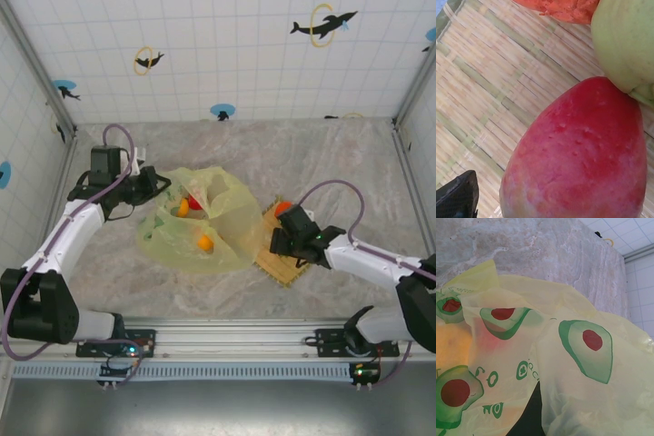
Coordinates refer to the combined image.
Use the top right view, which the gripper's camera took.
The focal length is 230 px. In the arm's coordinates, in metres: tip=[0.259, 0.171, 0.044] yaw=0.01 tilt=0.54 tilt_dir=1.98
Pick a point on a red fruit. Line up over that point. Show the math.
Red fruit: at (576, 163)
Going straight down, the gripper lands at: (571, 183)
Gap right in the picture ~ 0.006 m
Gap up in the picture ~ 0.012 m
Picture right, in the arm's axes = (cos(yaw), sin(yaw)) = (cos(0.01), sin(0.01)) = (1.000, 0.010)
Picture up, in the arm's axes = (-sin(yaw), cos(yaw)) = (-0.010, 1.000)
Move = gap right * picture right + gap up * picture up = 0.006 * (1.000, 0.010) + 0.012 * (-0.010, 1.000) = (0.006, 0.012) m
Target = tip + move = (0.259, 0.171) + (0.006, 0.012) = (0.265, 0.183) m
Length of the move = sqrt(0.006**2 + 0.012**2) = 0.013 m
Lined up before the move (within 0.02 m)? 0.013 < 0.02, so yes
